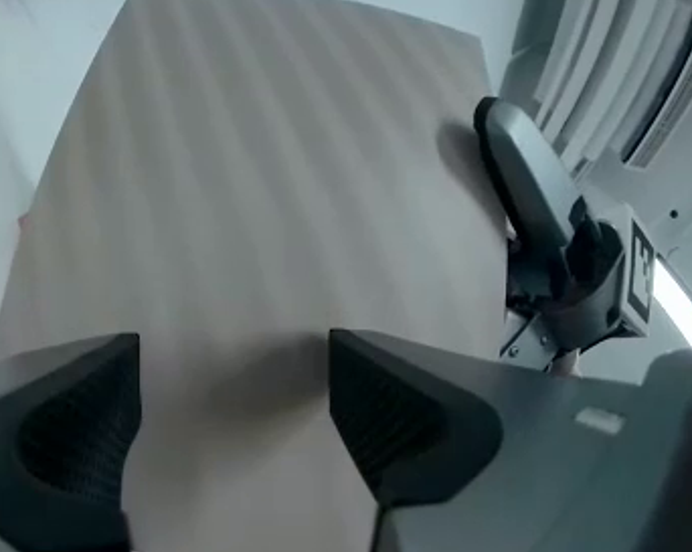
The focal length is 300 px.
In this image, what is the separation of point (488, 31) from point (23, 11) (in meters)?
1.718

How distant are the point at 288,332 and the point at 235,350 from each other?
0.75 inches

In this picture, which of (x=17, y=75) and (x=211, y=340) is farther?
(x=17, y=75)

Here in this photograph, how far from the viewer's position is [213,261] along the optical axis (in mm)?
99

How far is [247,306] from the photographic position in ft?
0.338

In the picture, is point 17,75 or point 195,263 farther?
point 17,75

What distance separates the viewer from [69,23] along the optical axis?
276 mm

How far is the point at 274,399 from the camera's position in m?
0.107

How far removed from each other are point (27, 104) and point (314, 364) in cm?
47.4

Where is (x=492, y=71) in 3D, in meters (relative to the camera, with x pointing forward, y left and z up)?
(1.437, -0.876, 1.024)

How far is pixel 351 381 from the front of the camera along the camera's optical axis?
9.6cm

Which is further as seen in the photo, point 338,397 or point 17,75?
point 17,75

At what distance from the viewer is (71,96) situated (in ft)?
1.177

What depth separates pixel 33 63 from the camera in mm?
227

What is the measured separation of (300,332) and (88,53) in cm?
69.8

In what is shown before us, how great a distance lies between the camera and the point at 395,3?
72.7cm

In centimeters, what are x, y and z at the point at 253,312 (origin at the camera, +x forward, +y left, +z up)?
(10.4, 3.1, -1.3)

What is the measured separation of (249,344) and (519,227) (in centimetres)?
14.1

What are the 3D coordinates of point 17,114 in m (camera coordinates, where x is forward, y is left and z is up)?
(0.188, 0.385, 0.169)

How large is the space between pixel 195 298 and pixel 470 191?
128 millimetres

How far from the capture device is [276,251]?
106 mm
